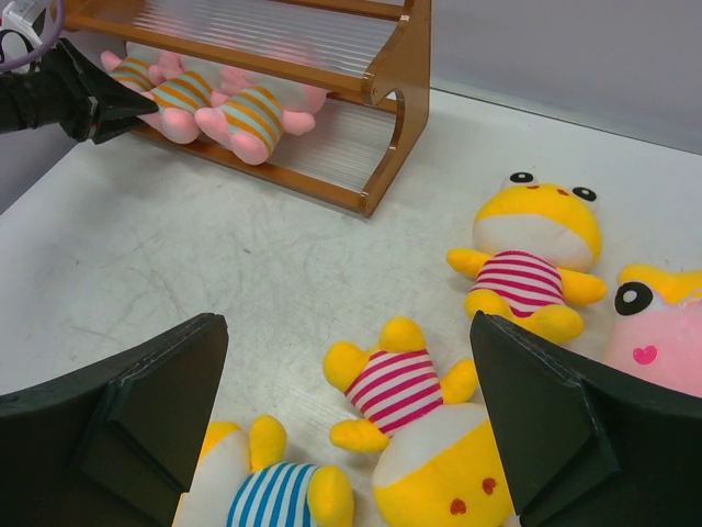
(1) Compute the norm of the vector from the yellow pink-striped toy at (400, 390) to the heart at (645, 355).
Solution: 0.176 meters
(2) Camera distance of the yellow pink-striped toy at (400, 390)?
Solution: 0.353 meters
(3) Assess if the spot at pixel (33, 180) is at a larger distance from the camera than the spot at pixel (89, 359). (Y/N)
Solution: Y
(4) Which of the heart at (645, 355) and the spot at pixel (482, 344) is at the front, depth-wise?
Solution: the spot at pixel (482, 344)
